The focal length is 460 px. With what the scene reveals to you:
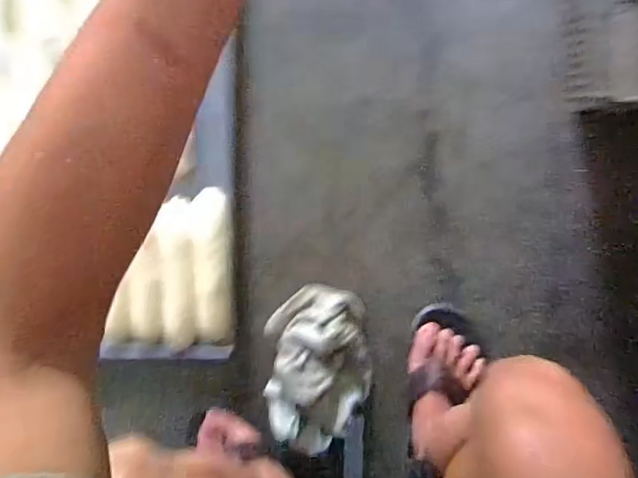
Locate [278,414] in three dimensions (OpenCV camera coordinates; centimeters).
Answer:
(-5.5, 24.5, 67.2)

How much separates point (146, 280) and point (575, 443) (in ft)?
1.814

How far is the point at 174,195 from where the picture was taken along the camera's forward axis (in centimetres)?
64.0

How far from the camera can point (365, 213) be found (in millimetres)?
661

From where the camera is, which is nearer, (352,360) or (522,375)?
(522,375)

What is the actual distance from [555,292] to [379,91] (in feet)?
1.187

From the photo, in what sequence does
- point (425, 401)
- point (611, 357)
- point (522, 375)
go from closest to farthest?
1. point (522, 375)
2. point (611, 357)
3. point (425, 401)

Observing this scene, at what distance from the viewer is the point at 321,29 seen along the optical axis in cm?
57.4

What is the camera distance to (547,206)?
0.601 meters

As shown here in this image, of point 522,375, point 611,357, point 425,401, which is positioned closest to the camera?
point 522,375

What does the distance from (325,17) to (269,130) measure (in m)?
0.165

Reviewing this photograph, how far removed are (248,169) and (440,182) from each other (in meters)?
0.273

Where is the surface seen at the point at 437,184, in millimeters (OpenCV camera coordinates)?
(171, -78, 644)

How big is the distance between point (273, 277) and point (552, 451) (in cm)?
43.8

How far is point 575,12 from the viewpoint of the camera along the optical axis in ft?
1.658

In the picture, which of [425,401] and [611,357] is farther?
[425,401]

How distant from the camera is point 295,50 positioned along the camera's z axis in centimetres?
58.1

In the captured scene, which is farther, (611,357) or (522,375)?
(611,357)

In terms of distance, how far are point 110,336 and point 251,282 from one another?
21.1 centimetres

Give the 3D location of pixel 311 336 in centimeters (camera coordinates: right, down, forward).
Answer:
(-0.9, 13.1, 64.0)

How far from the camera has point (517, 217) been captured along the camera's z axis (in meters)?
0.621

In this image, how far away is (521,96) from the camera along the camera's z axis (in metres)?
0.588

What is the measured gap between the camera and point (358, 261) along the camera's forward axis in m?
0.671
